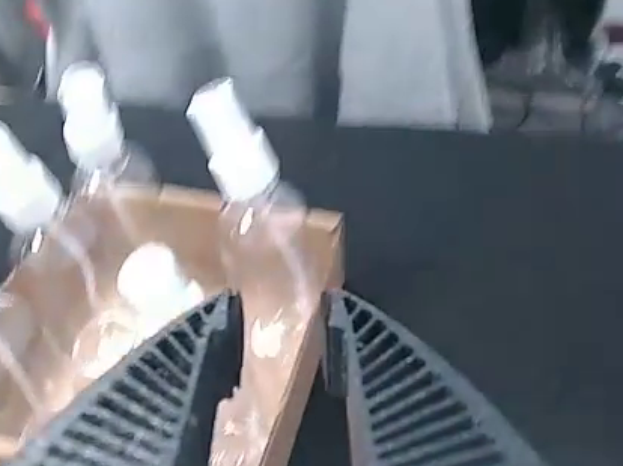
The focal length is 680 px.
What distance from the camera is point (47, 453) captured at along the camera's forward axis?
9.2 cm

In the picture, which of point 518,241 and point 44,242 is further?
point 518,241

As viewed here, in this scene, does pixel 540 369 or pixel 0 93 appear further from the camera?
pixel 0 93

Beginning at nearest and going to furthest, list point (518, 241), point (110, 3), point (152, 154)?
point (518, 241) < point (152, 154) < point (110, 3)

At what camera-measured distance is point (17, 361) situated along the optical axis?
288 mm

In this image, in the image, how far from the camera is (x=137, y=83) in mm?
662

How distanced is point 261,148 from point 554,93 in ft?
4.003

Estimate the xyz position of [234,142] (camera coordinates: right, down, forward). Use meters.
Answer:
(-0.032, -0.037, 0.278)

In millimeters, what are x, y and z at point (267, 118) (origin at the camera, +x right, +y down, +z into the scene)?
(-31, -81, 474)

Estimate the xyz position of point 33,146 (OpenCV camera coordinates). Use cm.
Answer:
(-19.3, -6.0, 47.1)

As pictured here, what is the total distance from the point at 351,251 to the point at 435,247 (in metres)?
0.047

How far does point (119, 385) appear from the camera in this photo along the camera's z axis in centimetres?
10.4

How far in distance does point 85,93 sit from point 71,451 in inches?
9.93

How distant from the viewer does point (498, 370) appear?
0.330 m

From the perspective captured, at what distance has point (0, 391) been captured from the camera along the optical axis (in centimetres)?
29.1

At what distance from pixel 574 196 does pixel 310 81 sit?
0.347 metres

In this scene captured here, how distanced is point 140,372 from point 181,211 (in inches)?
10.30

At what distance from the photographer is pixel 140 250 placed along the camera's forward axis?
1.183ft

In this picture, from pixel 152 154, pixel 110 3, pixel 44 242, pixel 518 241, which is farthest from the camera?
pixel 110 3

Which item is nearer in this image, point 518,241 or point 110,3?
point 518,241

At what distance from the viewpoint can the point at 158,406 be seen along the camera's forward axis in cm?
10.0

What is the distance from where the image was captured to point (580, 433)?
0.306 meters
